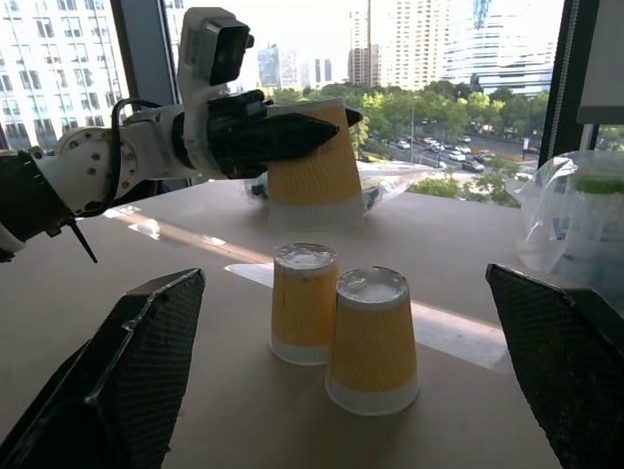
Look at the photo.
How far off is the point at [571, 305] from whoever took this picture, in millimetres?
71mm or so.
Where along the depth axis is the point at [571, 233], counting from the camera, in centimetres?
Maybe 39.8cm.
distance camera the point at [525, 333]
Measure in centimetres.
Its depth is about 8.4cm.
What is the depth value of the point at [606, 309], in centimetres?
Maybe 6.9cm.
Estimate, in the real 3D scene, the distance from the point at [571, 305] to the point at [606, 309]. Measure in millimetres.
I'd say 5mm.
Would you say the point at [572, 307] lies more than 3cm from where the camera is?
Yes
